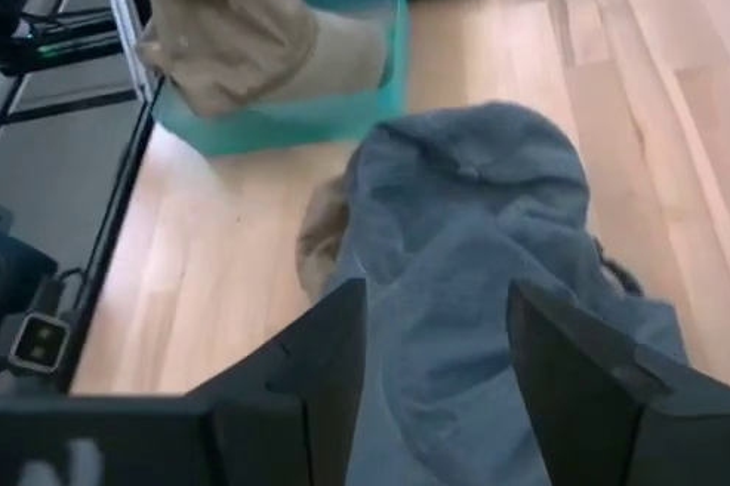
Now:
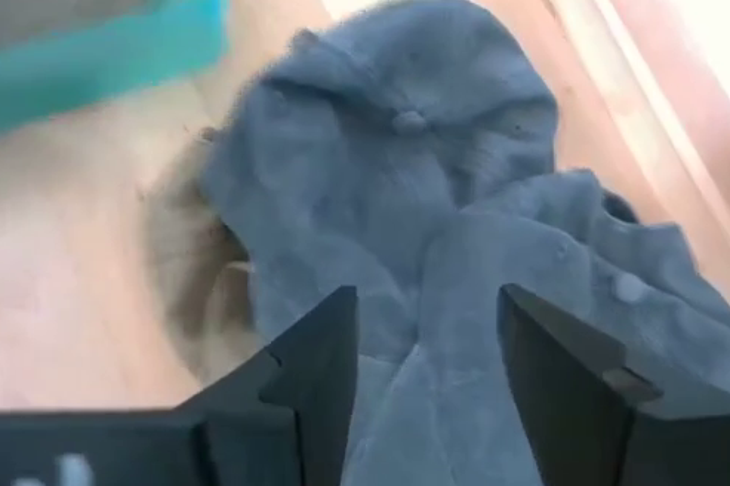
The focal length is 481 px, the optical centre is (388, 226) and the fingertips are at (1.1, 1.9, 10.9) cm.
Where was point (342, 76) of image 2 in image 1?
[424, 131]
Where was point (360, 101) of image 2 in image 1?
[436, 150]
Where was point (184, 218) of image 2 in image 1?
[332, 194]
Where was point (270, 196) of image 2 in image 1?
[362, 193]
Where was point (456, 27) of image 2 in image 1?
[510, 122]
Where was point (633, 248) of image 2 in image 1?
[628, 313]
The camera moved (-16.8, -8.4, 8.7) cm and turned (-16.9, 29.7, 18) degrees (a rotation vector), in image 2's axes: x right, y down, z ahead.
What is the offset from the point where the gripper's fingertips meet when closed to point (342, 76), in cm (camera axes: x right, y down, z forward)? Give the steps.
Same point in image 1: (424, 131)
Lens distortion: small
Without the rotation = (424, 131) rotated by (16.9, -29.7, -18) degrees = (81, -18)
Disparity in x = 81 − 342 = -261 px
Pixels from centre = 81 − 388 = -307 px
Depth = (focal length × move right − pixels from centre × move ahead) / disparity = (481 × (-16.8) − (-307) × 8.7) / (-261) = (-8080.8 − (-2670.9)) / (-261) = -5409.9 / (-261) = 20.7 cm
Right of the camera = (x − centre x) × depth / focal length = (342 − 388) × 20.7 / 481 = -2.0 cm
Down from the camera = (y − centre y) × depth / focal length = (76 − 226) × 20.7 / 481 = -6.5 cm
From the fingertips = (right, down, depth) − fingertips = (-2.0, -6.5, 20.7) − (1.1, 1.9, 10.9) = (-3.1, -8.4, 9.8) cm
Would closing now pinch that exact spot? no
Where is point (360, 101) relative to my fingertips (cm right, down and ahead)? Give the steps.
Same point in image 1: (436, 150)
Lens distortion: small
Without the rotation = (436, 150) rotated by (16.9, -29.7, -18) degrees = (107, 5)
Disparity in x = 107 − 360 = -253 px
Pixels from centre = 107 − 388 = -281 px
Depth = (focal length × move right − pixels from centre × move ahead) / disparity = (481 × (-16.8) − (-281) × 8.7) / (-253) = (-8080.8 − (-2444.7)) / (-253) = -5636.1 / (-253) = 22.3 cm
Right of the camera = (x − centre x) × depth / focal length = (360 − 388) × 22.3 / 481 = -1.3 cm
Down from the camera = (y − centre y) × depth / focal length = (101 − 226) × 22.3 / 481 = -5.8 cm
From the fingertips = (right, down, depth) − fingertips = (-1.3, -5.8, 22.3) − (1.1, 1.9, 10.9) = (-2.4, -7.7, 11.4) cm
Would closing now pinch that exact spot? no
